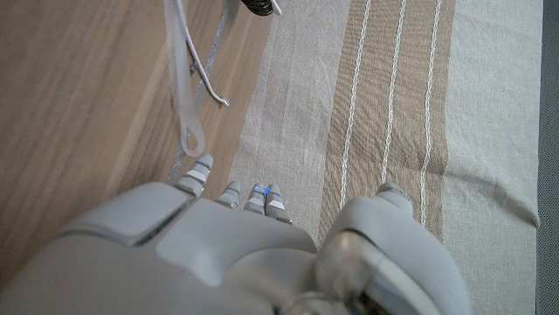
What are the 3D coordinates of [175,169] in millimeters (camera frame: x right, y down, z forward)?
(-131, 6, 237)

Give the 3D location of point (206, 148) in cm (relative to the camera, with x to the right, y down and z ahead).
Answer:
(-12.5, -2.4, 31.5)

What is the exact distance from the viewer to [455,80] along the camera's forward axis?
571 mm

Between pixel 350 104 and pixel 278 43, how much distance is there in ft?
0.880

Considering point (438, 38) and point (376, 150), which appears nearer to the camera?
point (376, 150)

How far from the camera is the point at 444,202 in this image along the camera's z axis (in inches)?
20.30

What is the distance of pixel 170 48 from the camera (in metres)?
0.178

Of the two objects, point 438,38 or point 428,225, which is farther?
point 438,38

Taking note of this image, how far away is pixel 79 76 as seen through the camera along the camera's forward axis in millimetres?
111

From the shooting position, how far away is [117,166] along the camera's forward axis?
152 mm

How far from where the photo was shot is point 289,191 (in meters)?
0.499

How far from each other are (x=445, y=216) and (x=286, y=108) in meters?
0.498

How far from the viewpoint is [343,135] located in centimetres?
52.8

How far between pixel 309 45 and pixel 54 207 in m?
0.614

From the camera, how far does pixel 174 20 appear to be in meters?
0.173

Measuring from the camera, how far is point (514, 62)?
589 millimetres

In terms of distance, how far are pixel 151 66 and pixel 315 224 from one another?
43.5 centimetres

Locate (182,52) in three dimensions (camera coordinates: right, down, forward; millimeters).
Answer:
(-99, -101, 190)

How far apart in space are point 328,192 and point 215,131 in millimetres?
314

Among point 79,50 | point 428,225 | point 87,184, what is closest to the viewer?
point 79,50

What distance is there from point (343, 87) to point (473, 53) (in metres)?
0.423

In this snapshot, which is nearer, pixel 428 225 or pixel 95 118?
pixel 95 118

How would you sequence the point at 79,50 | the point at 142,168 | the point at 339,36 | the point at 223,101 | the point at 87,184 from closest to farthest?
1. the point at 79,50
2. the point at 87,184
3. the point at 142,168
4. the point at 223,101
5. the point at 339,36
